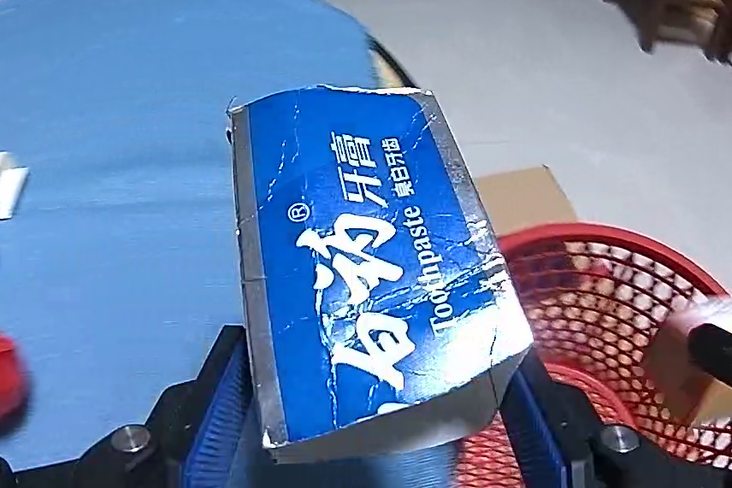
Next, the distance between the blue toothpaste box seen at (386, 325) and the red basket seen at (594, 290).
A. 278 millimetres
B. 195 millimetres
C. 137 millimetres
A
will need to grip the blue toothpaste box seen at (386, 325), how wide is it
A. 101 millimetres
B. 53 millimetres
B
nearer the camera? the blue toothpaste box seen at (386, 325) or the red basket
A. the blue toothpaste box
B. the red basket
A
